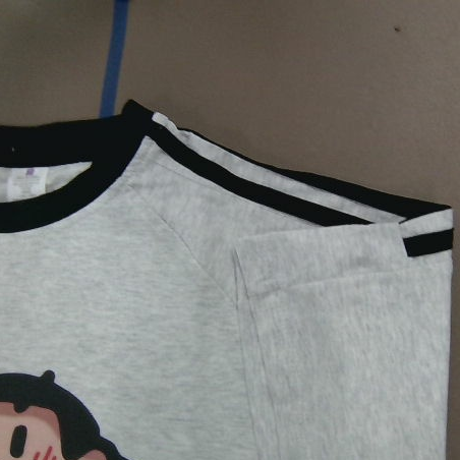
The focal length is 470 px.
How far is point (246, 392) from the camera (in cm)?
27.6
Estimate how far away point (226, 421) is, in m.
0.274
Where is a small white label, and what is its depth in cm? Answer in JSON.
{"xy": [25, 183], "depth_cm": 30.7}
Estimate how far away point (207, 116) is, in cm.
30.5
